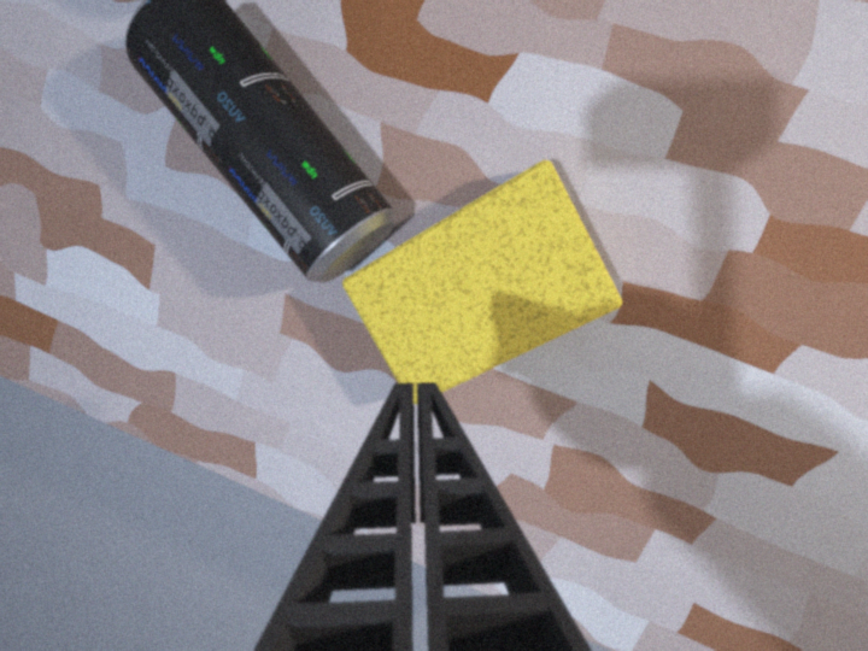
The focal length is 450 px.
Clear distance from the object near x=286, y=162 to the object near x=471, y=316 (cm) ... 0.4 cm
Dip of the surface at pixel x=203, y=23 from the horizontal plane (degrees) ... 41°
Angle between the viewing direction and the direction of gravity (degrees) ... 17°
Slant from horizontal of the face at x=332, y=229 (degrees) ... 13°
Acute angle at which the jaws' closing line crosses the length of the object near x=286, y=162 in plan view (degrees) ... 51°
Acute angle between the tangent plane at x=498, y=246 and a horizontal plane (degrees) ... 0°
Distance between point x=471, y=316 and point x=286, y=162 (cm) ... 10.5 cm
